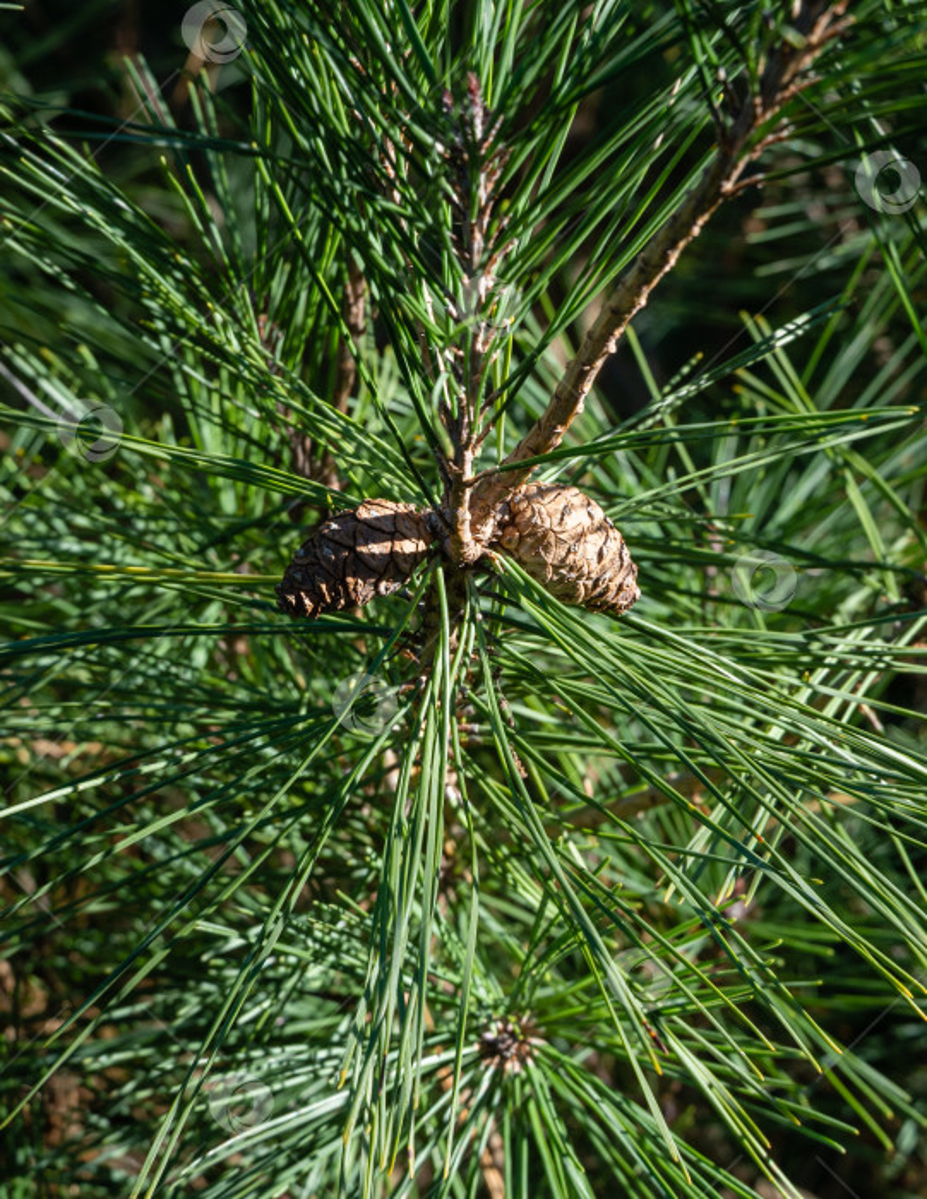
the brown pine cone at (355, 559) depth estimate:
19.7 in
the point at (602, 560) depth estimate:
19.9 in
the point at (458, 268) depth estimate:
19.3 in
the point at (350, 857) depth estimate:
25.8 in
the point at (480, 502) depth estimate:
20.3 in
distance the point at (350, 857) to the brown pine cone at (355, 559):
7.7 in
